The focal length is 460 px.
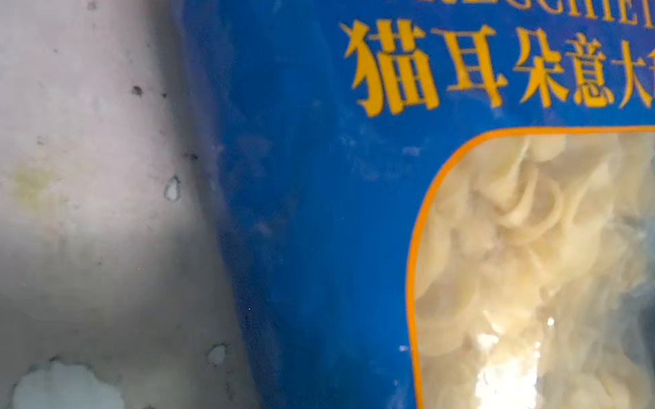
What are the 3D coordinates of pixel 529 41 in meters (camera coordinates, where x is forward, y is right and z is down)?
(0.108, 0.047, -0.035)

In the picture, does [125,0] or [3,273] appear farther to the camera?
[125,0]

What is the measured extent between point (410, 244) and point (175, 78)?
0.211 ft

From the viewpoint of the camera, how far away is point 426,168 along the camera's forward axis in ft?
0.287

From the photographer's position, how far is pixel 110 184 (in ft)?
0.315

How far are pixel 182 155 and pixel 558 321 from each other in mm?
96

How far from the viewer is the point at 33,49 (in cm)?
9.3

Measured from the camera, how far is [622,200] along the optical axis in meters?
0.121

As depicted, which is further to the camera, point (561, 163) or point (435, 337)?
point (561, 163)

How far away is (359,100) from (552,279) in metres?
0.063

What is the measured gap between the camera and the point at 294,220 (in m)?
0.081

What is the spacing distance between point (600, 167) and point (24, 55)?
131mm

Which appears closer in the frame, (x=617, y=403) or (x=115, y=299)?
(x=115, y=299)

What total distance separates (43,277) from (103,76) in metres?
0.040

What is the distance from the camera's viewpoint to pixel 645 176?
0.127 metres

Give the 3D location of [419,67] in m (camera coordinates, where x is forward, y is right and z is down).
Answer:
(0.092, 0.018, -0.024)

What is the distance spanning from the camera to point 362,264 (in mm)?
79

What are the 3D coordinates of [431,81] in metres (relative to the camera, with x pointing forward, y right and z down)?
(0.092, 0.021, -0.022)

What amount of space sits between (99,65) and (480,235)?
8.6cm

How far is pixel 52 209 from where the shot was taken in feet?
0.294

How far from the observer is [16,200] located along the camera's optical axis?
0.285 feet
